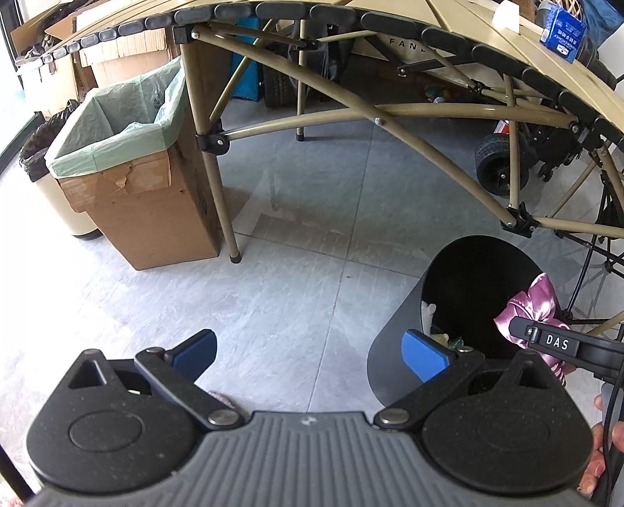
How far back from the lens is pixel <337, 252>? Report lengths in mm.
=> about 612 mm
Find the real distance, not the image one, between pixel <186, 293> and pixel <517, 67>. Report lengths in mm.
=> about 603 mm
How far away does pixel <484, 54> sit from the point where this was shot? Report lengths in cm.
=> about 10 cm
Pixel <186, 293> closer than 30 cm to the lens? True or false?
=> false
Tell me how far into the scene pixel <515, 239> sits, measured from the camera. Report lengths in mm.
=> about 657 mm
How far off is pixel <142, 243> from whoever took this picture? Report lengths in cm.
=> about 49 cm
